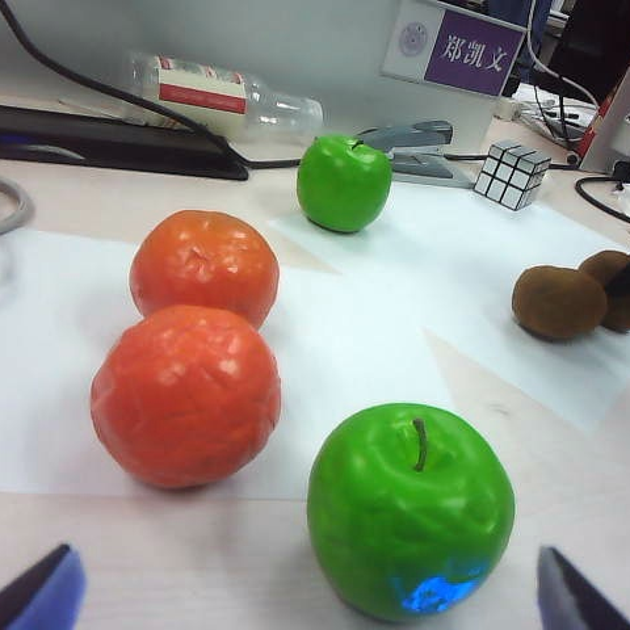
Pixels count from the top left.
> Which side of the green apple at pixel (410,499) are the gripper jaws on in the image, right or left?
left
> Which way should someone move the dimpled orange-red orange at pixel (185,393) so it appears centred left-to-right in the photo, with the camera unchanged?
right
> Considering only the image's vertical axis, to reach the dimpled orange-red orange at pixel (185,393), which way does the green apple need to move?
up
